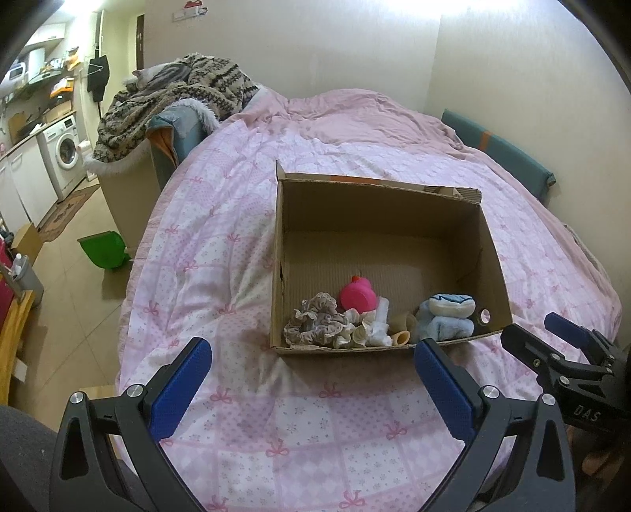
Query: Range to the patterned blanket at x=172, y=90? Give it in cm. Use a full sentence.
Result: Seen from the camera, the patterned blanket at x=172, y=90 lies at a depth of 44.6 cm.
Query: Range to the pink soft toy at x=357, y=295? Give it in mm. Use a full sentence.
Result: Measured from the camera, the pink soft toy at x=357, y=295 is 284 mm away.
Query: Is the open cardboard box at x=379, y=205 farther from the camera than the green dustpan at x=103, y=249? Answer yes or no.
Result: no
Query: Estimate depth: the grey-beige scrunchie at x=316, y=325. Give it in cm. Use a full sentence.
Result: In camera coordinates, the grey-beige scrunchie at x=316, y=325 has a depth of 28.3 cm.
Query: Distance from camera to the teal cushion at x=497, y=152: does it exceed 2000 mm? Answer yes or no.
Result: no
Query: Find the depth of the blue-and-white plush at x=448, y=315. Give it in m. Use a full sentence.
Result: The range from the camera to the blue-and-white plush at x=448, y=315 is 0.256 m.
